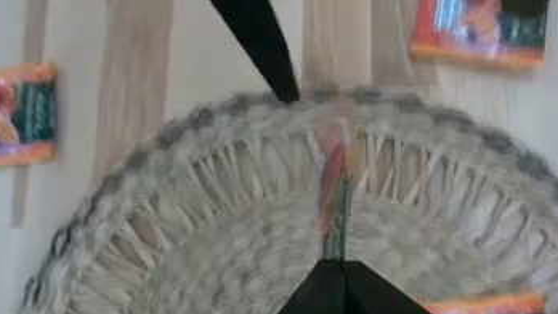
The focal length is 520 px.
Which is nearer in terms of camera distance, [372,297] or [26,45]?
[372,297]

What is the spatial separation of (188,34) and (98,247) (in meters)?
0.151

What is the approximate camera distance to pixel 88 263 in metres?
0.326

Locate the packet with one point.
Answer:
[332,201]

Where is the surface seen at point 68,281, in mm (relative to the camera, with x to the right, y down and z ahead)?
(-132, 78, 324)

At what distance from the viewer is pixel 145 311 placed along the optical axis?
0.311m

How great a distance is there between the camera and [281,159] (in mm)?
322

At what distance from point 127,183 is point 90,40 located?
0.347 ft

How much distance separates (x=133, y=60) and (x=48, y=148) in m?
0.081

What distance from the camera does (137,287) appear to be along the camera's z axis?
31.7 centimetres

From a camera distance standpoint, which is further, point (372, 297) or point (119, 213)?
point (119, 213)

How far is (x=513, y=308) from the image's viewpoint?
27.8 cm

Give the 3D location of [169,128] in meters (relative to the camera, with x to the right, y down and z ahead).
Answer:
(-0.070, -0.018, 0.338)

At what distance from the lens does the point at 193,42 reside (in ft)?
1.154

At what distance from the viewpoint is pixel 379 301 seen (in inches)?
3.24

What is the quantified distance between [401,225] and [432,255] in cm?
2.4

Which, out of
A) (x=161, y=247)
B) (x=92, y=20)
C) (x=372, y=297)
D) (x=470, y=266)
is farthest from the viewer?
(x=92, y=20)

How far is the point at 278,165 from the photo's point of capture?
32.2cm
